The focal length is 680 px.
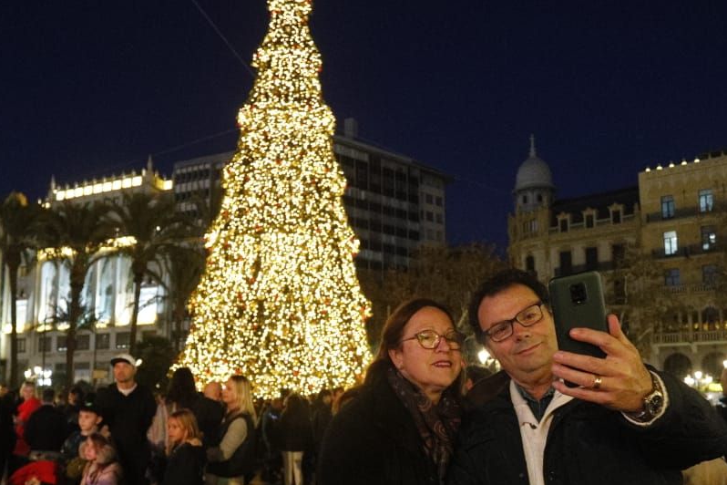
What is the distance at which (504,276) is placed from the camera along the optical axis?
2053 mm

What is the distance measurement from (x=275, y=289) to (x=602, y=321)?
15749 mm

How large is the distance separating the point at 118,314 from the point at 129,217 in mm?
48919

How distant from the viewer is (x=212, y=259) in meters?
17.6

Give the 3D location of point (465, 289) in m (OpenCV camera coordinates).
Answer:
(4.72, 2.27, 31.99)

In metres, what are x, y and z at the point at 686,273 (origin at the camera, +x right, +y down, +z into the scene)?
(19.59, 2.01, 42.47)

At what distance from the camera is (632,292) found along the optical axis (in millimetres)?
35693

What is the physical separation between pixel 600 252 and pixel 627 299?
11.5 metres

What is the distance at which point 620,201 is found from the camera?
159 ft

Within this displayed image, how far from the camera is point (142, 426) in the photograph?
753cm

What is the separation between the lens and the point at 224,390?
6.96m

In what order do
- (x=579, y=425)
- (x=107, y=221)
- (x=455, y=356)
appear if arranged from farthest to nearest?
(x=107, y=221) → (x=455, y=356) → (x=579, y=425)

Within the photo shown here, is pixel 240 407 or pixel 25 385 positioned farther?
pixel 25 385

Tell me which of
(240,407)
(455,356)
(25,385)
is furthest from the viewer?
(25,385)

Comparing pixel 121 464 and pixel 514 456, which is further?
pixel 121 464

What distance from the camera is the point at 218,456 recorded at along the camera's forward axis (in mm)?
5988

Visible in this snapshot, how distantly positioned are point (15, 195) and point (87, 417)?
30.0 meters

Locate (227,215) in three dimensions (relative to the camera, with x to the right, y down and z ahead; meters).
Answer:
(-3.50, -0.64, 17.61)

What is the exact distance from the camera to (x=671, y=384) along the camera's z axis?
167 centimetres

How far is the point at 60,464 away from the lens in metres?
6.58

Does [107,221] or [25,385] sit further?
[107,221]

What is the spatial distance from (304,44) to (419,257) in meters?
18.9

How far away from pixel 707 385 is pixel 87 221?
92.7 feet
